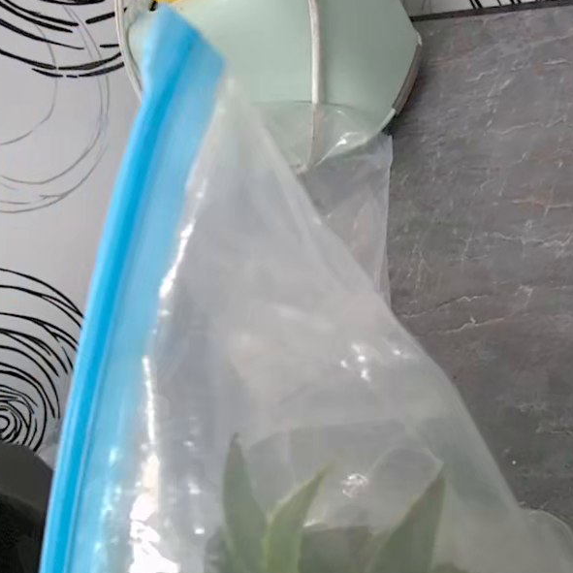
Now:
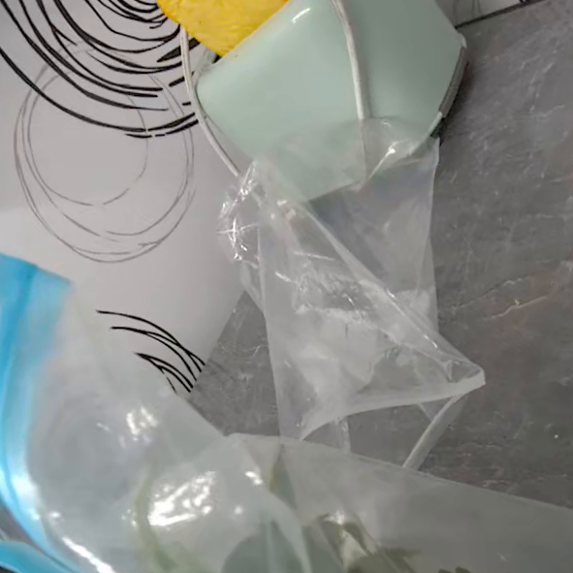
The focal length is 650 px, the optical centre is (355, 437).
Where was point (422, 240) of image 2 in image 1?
[372, 240]
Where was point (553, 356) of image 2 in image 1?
[510, 380]
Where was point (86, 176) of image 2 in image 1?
out of view
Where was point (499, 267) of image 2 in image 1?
[454, 280]
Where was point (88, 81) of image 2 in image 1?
out of view
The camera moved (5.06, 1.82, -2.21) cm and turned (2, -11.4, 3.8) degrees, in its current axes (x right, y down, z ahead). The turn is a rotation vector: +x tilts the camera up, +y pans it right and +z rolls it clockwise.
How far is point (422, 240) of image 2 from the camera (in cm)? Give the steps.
In image 1: (372, 240)
Lens distortion: small, but non-square pixels can throw off triangulation
Depth ≈ 48.4 cm
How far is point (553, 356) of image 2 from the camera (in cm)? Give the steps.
In image 1: (510, 380)
Lens distortion: small
Without the rotation = (510, 380) rotated by (-2, 11.4, -3.8) degrees = (651, 384)
Disparity in x = 651 − 553 = 98 px
Pixels from centre = 651 − 355 = 296 px
Depth = (focal length × move right − pixels from centre × move ahead) ÷ disparity = (650 × 5.06 − 296 × (-2.21)) ÷ 98 = (3289 − (-654.16)) ÷ 98 = 3943.16 ÷ 98 = 40.2 cm
